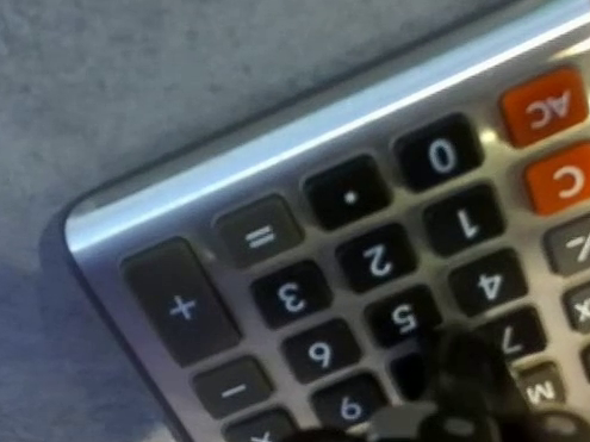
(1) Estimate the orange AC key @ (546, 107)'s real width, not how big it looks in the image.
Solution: I'd say 1.4 cm.
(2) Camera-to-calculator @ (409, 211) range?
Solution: 15.5 cm.
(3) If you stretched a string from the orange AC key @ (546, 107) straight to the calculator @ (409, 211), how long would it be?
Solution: Around 2.9 cm.
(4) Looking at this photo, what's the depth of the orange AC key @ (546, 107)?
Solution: Roughly 14.7 cm from the viewpoint.
